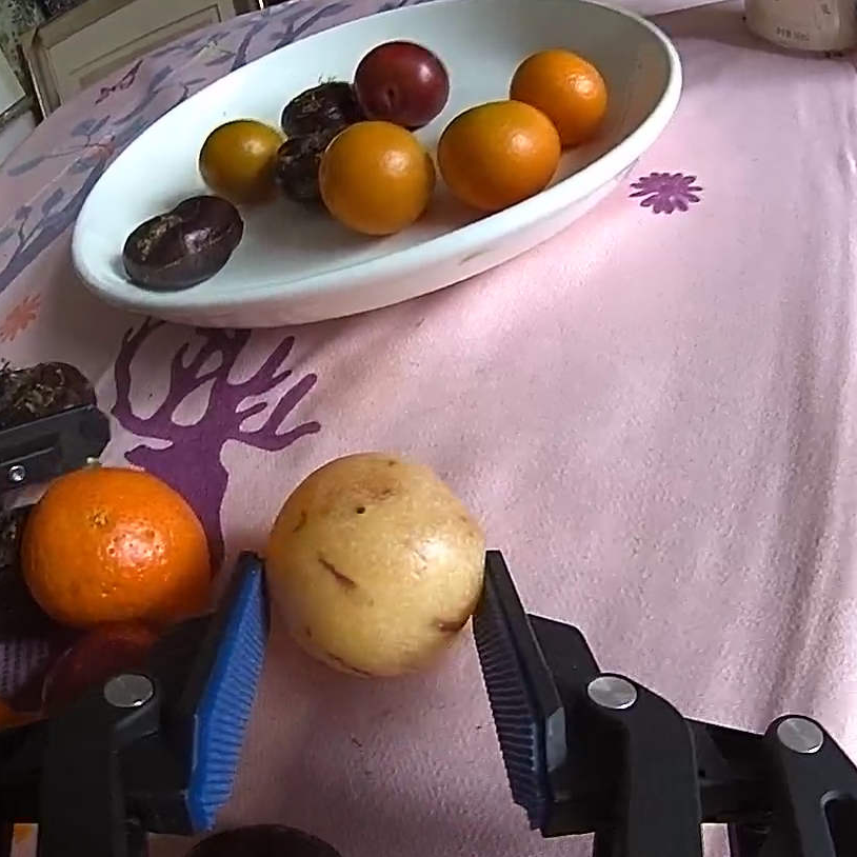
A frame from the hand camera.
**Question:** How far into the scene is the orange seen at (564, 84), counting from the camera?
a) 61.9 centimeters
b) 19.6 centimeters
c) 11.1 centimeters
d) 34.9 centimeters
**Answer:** b

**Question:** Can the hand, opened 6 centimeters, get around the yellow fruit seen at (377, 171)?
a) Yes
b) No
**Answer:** a

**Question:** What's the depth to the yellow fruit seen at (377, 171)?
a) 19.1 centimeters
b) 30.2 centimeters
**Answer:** a

